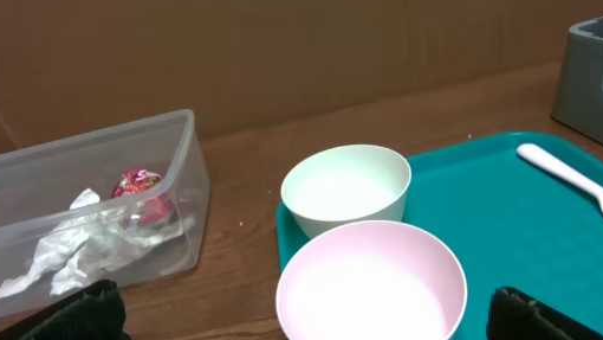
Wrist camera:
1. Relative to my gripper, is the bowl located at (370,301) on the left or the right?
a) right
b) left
a)
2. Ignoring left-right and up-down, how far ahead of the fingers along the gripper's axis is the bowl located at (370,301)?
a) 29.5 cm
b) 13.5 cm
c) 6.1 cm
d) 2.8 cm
b)
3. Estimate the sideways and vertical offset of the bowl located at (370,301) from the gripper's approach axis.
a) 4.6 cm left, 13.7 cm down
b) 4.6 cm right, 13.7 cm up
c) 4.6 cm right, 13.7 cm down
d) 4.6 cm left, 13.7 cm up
c)
